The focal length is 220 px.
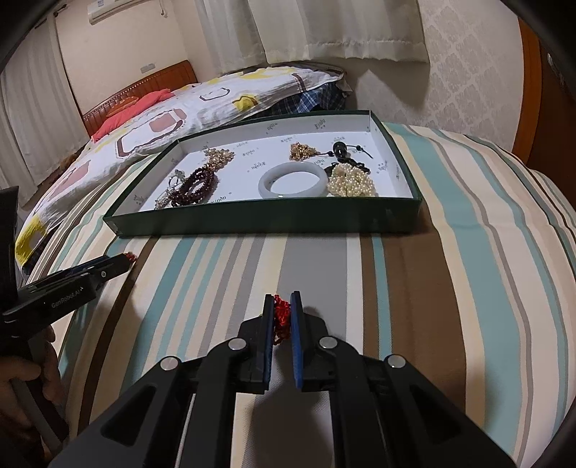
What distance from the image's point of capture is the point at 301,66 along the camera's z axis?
76.9 centimetres

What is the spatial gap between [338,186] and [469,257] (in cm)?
13.0

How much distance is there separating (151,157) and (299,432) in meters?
0.60

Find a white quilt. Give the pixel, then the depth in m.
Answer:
(172, 115), 0.609 m

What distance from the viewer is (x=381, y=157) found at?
0.23m

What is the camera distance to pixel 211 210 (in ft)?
0.55

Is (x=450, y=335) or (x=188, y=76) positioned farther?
(x=188, y=76)

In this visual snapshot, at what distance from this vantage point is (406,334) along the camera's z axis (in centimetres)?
10.7

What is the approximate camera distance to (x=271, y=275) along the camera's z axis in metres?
0.15

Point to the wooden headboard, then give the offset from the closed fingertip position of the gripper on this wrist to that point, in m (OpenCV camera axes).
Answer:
(143, 84), offset (-1.531, -1.853, 1.457)

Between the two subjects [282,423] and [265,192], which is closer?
[282,423]

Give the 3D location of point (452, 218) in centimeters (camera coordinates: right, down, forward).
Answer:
(15.4, -2.6, 15.2)

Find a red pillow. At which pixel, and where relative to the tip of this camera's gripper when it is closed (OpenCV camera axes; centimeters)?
(136, 107), offset (-133.9, -133.2, 128.3)

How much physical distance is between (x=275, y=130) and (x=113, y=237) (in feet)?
0.93

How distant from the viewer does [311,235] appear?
0.564 ft

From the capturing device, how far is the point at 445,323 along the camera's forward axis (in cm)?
10.3

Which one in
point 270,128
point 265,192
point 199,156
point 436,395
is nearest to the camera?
point 436,395

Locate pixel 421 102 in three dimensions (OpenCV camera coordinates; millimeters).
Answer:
(499, -512, 531)

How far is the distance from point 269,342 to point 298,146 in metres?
0.24

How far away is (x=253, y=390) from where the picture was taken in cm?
6.1

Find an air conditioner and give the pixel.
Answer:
[107, 11]
